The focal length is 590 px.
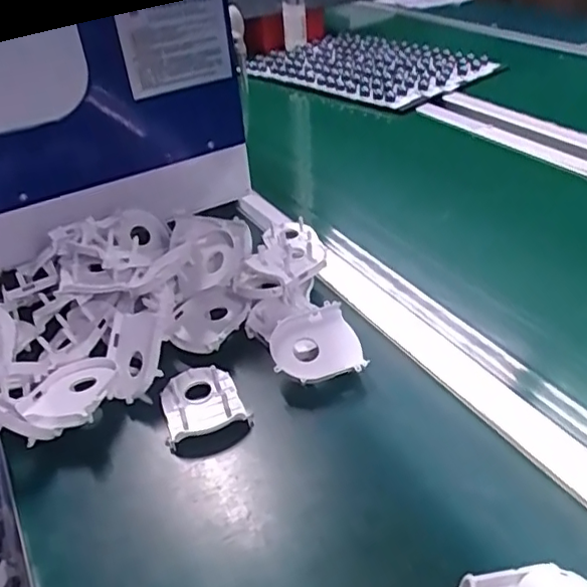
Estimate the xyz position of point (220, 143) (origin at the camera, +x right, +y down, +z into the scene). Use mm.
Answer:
(-83, -172, 677)

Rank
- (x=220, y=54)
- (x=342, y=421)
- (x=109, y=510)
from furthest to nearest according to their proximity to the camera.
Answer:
(x=220, y=54), (x=342, y=421), (x=109, y=510)

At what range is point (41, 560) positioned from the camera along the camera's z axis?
40.8 centimetres

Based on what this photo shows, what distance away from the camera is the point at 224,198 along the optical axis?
29.28 inches

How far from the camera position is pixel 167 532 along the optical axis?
1.383ft

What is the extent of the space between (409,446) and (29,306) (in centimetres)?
40.1

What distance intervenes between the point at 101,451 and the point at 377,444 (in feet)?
0.74

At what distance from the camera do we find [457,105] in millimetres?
987

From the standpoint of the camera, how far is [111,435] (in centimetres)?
50.3

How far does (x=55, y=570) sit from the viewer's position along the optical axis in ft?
1.32

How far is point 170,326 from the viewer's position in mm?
547

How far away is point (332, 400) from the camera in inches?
19.92

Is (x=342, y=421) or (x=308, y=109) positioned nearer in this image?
(x=342, y=421)

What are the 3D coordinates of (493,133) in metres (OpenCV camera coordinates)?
(0.310, -0.249, 0.920)

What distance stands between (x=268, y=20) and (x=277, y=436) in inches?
42.15

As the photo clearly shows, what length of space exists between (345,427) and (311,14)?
3.505 feet

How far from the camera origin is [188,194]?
699mm

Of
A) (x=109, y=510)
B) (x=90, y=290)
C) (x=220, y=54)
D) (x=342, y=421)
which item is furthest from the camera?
(x=220, y=54)

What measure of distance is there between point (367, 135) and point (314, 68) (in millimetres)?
171

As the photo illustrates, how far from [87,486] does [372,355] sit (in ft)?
0.85

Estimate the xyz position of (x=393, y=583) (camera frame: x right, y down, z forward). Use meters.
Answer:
(0.064, 0.185, 0.378)

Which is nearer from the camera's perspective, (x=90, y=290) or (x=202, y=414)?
(x=202, y=414)

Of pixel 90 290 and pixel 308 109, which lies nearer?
pixel 90 290
